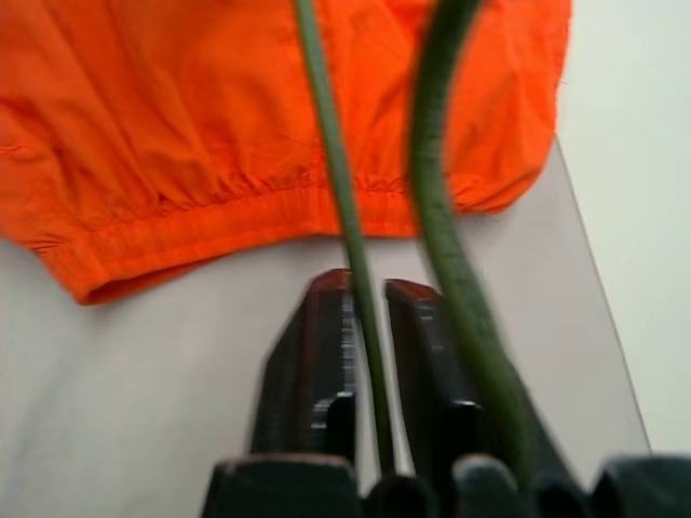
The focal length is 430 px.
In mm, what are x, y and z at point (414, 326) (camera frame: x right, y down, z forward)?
(12, 11, 72)

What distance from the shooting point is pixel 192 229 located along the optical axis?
0.19 meters

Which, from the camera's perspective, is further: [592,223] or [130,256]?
[592,223]

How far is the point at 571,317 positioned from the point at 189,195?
279 millimetres

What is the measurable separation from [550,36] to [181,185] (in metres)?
0.24

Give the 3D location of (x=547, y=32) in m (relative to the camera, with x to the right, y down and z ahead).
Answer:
(0.130, -0.141, 0.265)

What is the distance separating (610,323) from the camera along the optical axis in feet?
1.08

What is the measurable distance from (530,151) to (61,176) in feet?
0.78

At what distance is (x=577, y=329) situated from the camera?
316 millimetres

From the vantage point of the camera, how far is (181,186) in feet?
0.59

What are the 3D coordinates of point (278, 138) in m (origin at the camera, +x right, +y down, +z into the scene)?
(-0.027, -0.052, 0.186)

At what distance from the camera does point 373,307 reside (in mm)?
85

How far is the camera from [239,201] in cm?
19.0

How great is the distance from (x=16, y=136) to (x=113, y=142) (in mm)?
33

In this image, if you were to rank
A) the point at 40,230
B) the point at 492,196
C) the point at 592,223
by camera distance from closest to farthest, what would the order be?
1. the point at 40,230
2. the point at 492,196
3. the point at 592,223

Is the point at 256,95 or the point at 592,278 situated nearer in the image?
the point at 256,95

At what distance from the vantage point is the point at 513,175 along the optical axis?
9.67 inches

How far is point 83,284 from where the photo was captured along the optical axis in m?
0.17

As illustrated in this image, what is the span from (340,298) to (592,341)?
31.4 cm

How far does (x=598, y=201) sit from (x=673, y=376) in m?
0.16

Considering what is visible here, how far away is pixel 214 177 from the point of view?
0.18m

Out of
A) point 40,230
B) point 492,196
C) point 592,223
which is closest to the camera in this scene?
point 40,230

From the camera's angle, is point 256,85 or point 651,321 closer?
point 256,85
